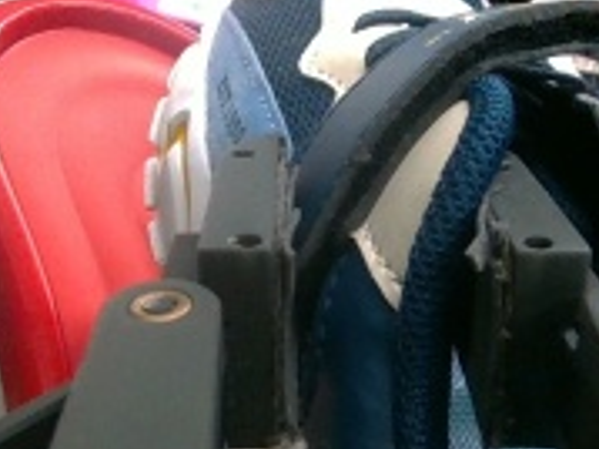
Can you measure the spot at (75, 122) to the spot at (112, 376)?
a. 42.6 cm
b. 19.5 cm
b
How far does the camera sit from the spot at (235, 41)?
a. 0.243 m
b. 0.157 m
b
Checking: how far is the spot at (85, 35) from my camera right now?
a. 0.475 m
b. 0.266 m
b
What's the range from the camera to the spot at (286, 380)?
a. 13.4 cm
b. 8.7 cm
b
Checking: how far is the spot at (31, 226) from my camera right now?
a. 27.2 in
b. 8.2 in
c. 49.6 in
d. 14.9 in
b
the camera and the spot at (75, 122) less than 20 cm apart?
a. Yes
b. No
b
